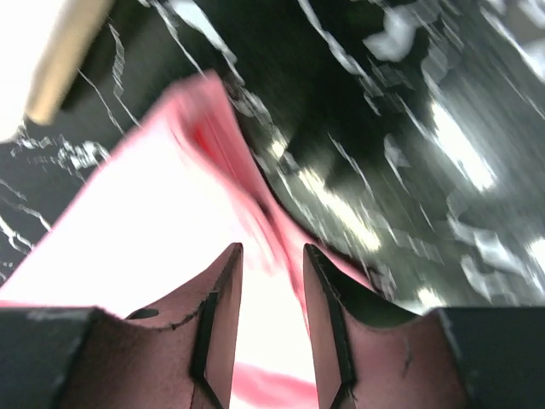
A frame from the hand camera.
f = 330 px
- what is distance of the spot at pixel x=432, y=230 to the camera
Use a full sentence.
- The distance from the camera to the spot at pixel x=432, y=230 is 6.4 inches.
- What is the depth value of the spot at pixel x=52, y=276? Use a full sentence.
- The spot at pixel x=52, y=276 is at a depth of 11.2 inches.
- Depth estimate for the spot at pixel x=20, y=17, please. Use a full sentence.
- From the lens, the spot at pixel x=20, y=17 is about 4.6 inches away.
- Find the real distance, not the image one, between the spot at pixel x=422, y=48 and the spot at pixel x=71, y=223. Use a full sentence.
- As the crow flies, the spot at pixel x=422, y=48 to the spot at pixel x=71, y=223 is 9.4 inches.
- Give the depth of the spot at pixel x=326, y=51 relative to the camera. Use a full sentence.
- Relative to the camera, the spot at pixel x=326, y=51 sits at a depth of 5.2 inches.
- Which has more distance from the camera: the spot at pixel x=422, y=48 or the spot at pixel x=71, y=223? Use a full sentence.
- In this photo, of the spot at pixel x=71, y=223 and the spot at pixel x=422, y=48, the more distant one is the spot at pixel x=71, y=223.
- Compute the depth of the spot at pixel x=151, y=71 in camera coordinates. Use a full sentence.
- The spot at pixel x=151, y=71 sits 6.1 inches from the camera.
